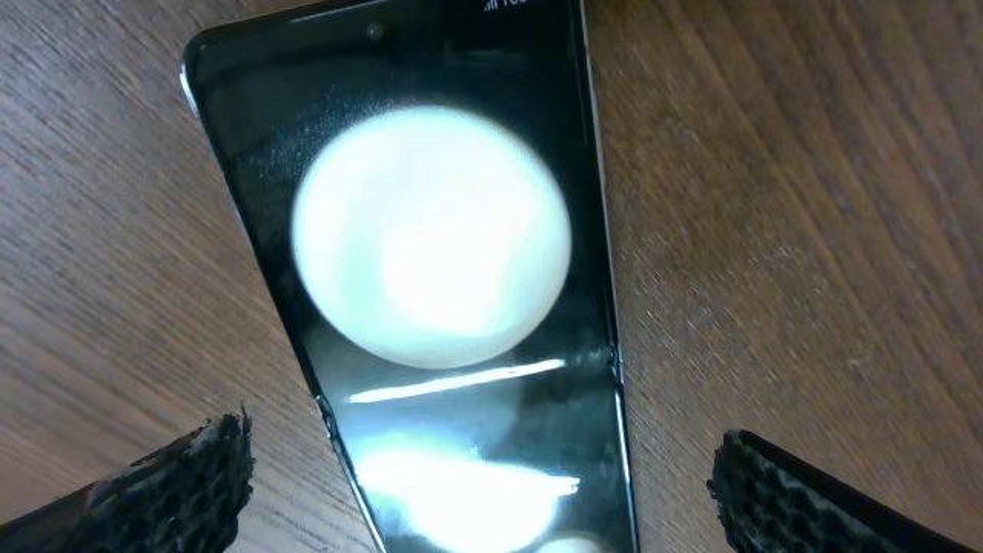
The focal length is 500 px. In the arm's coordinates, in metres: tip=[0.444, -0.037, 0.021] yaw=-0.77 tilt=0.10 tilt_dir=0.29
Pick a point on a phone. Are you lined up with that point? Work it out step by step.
Phone: at (483, 444)
Going straight down, the gripper lands at: (484, 379)
Error right in the image ≈ 0.000 m
Error up in the image ≈ -0.020 m
Image right, in the arm's axes = (cos(yaw), sin(yaw)) = (cos(-0.77), sin(-0.77)) = (0.718, -0.696)
Image up, in the arm's axes = (-sin(yaw), cos(yaw)) = (0.696, 0.718)
Move = error right × image right + error up × image up = 0.000 × (0.718, -0.696) + (-0.020) × (0.696, 0.718) = (-0.014, -0.014) m
New position = tip + move = (0.444, -0.037) + (-0.014, -0.014) = (0.430, -0.051) m
Length of the move = √((-0.014)² + (-0.014)²) = 0.01980 m
Lined up (within 0.02 m)? 0.01980 < 0.02, so yes
